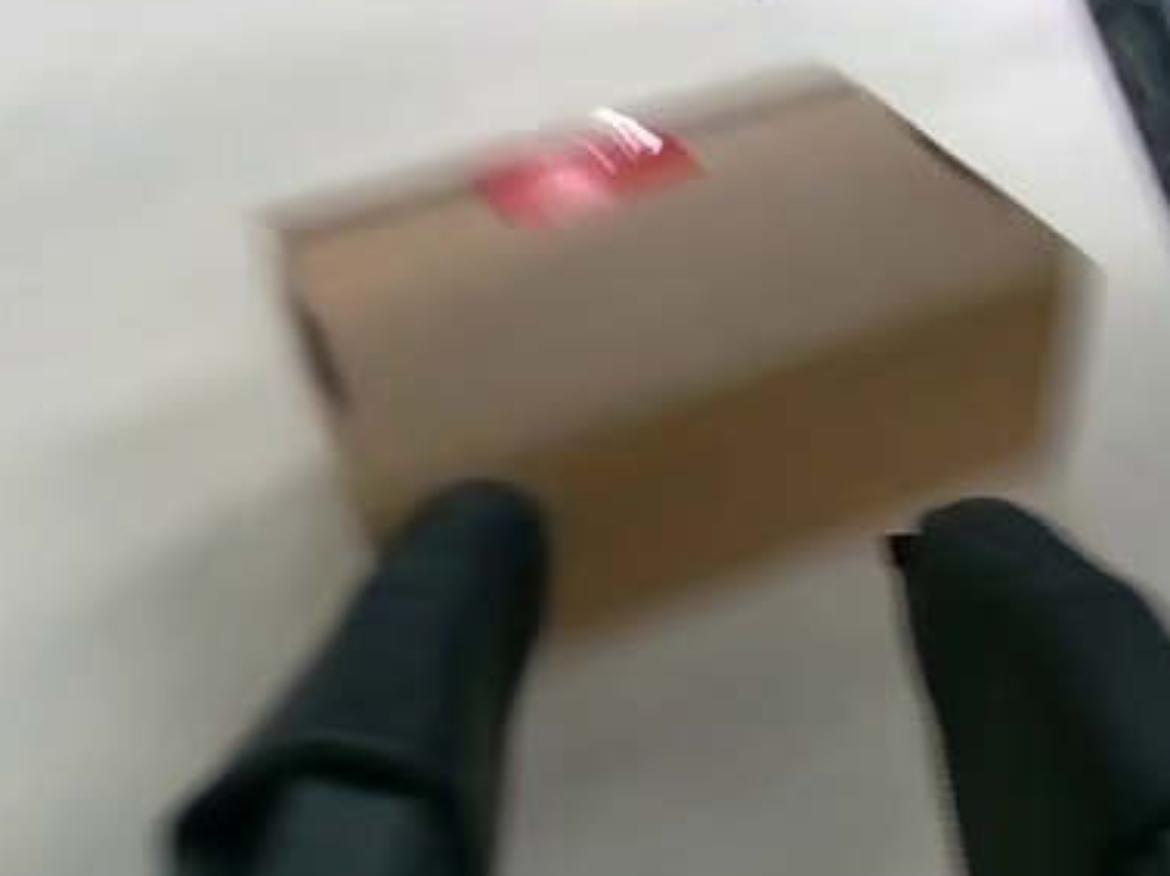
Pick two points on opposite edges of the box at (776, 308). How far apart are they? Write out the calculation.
Real size ≈ 14.0 cm
Endpoints: (341, 452), (1035, 223)
Size in pixels = sqrt((1035 - 341)^2 + (452 - 223)^2) = 731 px
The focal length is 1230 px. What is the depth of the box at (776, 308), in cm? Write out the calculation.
Distance from the camera = focal length * real size / size in pixels = 1230 * 14.0 / 731 = 23.6 cm
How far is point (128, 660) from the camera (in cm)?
25.1
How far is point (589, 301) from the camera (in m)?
0.234
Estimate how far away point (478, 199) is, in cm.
26.6
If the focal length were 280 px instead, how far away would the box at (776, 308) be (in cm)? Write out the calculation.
Distance from the camera = focal length * real size / size in pixels = 280 * 14.0 / 731 = 5.4 cm
